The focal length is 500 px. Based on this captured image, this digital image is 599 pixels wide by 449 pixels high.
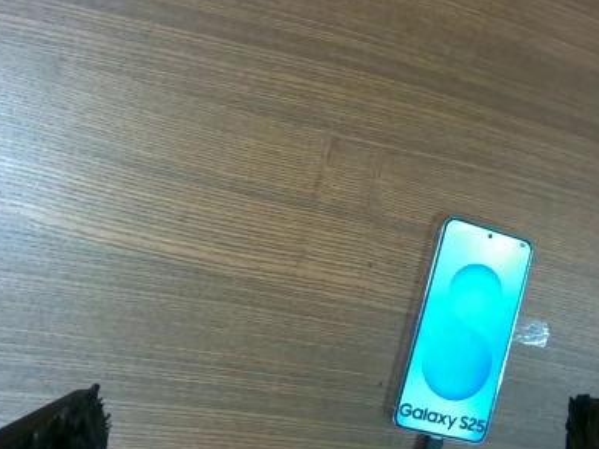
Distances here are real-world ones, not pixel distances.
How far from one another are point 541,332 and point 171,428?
0.859 feet

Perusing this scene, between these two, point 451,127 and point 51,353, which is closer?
point 51,353

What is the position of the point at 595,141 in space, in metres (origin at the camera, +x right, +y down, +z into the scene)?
(0.225, -0.064, 0.358)

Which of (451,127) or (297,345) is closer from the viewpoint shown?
(297,345)

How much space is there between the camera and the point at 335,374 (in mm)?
321

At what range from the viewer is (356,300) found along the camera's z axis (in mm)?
325

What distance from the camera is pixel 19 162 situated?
11.86 inches

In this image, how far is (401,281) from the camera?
1.084 feet

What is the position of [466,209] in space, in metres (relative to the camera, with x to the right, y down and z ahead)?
(0.118, -0.010, 0.340)

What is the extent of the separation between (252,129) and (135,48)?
0.084 meters

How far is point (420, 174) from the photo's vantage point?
337 millimetres

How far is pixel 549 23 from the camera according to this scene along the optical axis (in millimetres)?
357

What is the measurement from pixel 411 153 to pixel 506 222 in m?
0.086

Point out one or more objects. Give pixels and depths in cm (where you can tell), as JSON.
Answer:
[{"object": "phone", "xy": [463, 332], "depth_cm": 32.7}, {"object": "small clear scrap", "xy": [534, 333]}]

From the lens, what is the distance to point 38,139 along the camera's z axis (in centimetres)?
30.3

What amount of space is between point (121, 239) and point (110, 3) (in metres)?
0.142

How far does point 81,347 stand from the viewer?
300 millimetres
